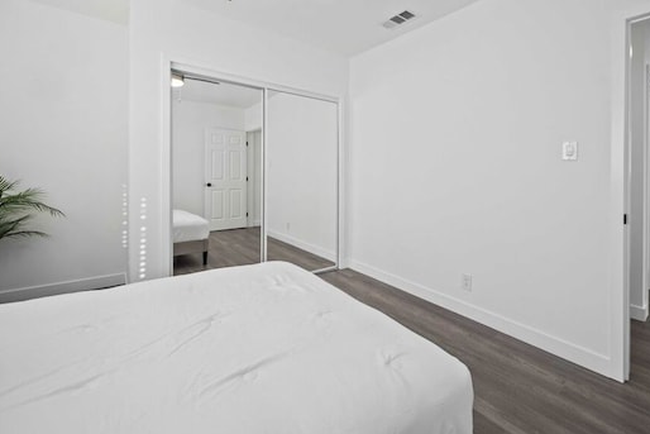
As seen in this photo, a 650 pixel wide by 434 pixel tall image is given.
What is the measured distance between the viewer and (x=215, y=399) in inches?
35.9

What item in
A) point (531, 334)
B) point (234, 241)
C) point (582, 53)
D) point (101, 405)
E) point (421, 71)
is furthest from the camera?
point (234, 241)

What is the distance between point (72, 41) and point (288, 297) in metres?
3.26

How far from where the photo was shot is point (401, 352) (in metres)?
1.13

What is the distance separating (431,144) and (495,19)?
1.09m

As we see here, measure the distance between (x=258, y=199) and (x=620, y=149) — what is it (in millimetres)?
3009

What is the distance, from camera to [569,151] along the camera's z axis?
2.05 m

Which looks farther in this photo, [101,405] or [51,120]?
[51,120]

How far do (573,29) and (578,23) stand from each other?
1.6 inches

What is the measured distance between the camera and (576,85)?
1987mm

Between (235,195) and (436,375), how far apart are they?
116 inches

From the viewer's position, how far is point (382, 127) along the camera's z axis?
3.50m

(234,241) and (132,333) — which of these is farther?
(234,241)

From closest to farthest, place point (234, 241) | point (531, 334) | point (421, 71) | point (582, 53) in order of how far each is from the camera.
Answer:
1. point (582, 53)
2. point (531, 334)
3. point (421, 71)
4. point (234, 241)

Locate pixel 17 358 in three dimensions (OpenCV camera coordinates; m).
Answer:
(-0.96, 0.44, 1.11)

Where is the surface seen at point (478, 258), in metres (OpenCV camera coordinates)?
(1.28, 0.34, 2.67)

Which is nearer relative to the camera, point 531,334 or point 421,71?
point 531,334

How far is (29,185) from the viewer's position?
119 inches

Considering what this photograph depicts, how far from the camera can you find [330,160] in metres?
3.93

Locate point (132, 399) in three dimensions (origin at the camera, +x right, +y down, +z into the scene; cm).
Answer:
(-51, 48, 93)

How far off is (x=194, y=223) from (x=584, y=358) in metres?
3.23

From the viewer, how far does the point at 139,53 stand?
8.68 ft

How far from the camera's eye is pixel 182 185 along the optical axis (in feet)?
10.1
